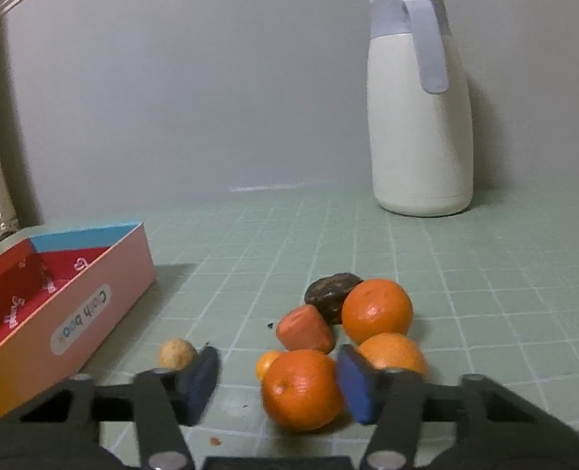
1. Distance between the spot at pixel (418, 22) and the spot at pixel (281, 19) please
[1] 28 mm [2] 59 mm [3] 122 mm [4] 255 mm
[4] 255 mm
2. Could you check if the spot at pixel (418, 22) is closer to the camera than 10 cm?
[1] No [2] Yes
[1] No
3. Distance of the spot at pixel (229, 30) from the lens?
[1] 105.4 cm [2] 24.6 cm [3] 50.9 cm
[3] 50.9 cm
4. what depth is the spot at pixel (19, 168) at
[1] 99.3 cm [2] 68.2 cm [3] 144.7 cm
[2] 68.2 cm
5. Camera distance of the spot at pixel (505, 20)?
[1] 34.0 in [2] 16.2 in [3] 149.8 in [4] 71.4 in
[2] 16.2 in
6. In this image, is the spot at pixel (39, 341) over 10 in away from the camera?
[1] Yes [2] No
[2] No
